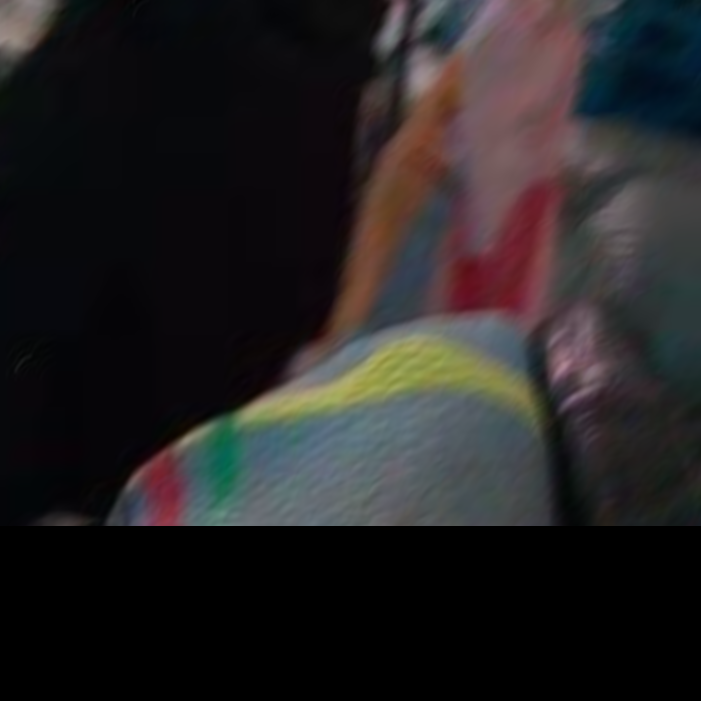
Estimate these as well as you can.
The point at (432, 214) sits four hundred fifty-five millimetres from the camera.
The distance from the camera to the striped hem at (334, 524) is sixty millimetres.
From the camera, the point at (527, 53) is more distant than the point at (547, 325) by four hundred twenty millimetres.
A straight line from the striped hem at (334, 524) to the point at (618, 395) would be twenty-five millimetres long.
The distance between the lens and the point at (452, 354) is seventy-four millimetres.
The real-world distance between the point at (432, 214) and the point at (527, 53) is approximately one hundred twenty millimetres.
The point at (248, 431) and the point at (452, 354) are seventeen millimetres apart.
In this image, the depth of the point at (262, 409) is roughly seventy-four millimetres.
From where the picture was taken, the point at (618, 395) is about seventy millimetres away.
